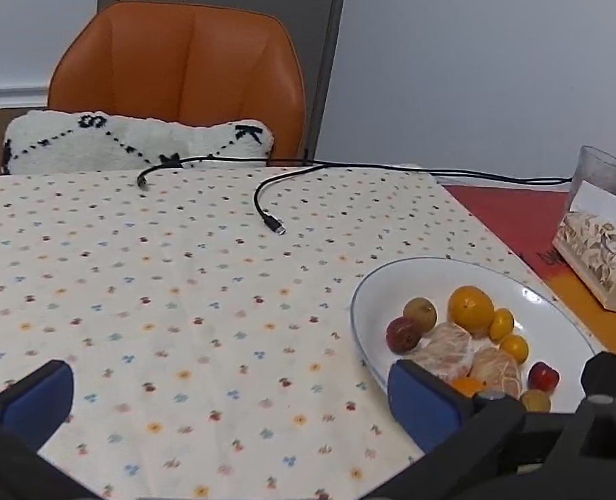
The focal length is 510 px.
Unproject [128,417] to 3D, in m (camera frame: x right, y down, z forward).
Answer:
(-0.103, 0.099, 0.269)

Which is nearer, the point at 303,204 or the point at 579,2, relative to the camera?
the point at 303,204

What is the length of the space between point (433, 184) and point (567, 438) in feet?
2.048

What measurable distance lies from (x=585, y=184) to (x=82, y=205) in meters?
0.598

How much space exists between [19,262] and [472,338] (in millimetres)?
375

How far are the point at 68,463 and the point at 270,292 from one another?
0.213 meters

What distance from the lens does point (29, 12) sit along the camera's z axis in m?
1.315

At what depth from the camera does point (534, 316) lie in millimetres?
399

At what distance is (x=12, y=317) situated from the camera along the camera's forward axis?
0.311 metres

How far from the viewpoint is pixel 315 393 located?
12.56 inches

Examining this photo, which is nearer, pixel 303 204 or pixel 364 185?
pixel 303 204

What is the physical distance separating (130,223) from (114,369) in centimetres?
18.6

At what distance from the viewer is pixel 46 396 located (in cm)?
11.0

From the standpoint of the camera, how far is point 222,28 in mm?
878

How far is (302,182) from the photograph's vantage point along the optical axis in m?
0.605

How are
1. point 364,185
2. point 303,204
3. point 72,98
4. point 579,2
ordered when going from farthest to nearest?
point 579,2, point 72,98, point 364,185, point 303,204

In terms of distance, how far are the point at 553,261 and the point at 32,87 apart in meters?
1.603

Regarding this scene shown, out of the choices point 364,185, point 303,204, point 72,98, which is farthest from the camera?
point 72,98

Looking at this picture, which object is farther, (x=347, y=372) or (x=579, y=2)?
(x=579, y=2)

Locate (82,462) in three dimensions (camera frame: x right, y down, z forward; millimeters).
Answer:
(-118, 116, 234)

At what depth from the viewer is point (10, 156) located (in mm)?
736

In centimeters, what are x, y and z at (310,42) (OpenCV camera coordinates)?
(2.4, -77.4, 178.0)

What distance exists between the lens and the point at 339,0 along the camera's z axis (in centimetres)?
172.7
